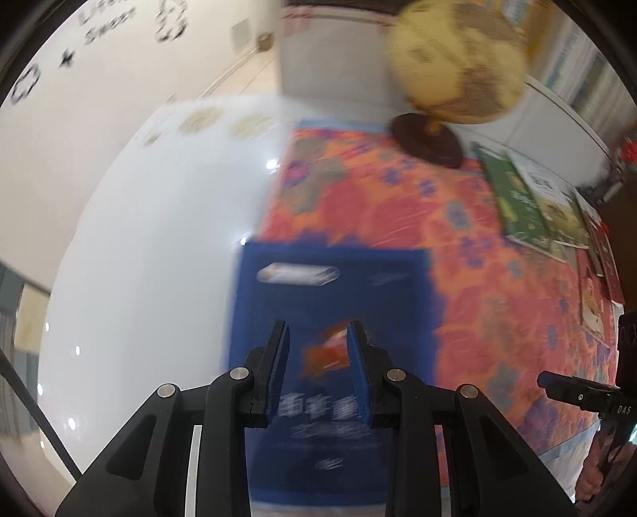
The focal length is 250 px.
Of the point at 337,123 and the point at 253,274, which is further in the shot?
the point at 337,123

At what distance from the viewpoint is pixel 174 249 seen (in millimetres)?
243

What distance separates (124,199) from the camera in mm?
277

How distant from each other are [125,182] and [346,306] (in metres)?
0.391

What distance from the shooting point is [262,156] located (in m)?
0.303

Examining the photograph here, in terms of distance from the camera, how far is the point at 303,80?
0.351m

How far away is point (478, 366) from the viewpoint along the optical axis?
0.191m

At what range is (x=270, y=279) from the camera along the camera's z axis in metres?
0.189

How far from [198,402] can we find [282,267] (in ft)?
0.449

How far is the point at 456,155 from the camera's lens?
1.003 ft

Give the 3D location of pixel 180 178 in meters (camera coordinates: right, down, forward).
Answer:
(-0.191, -0.121, 0.289)

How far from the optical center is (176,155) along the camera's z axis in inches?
12.25

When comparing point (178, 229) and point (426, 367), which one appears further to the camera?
point (178, 229)

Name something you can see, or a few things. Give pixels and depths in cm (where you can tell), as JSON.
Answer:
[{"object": "yellow globe", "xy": [458, 59]}, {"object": "blue book", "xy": [339, 302], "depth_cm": 18.6}, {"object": "green book", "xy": [518, 203], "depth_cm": 27.9}]

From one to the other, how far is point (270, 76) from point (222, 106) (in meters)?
2.125

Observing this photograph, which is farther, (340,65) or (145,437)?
(340,65)

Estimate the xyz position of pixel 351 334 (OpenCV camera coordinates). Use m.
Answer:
(0.016, 0.032, 0.109)

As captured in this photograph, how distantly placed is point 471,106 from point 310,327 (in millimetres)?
283
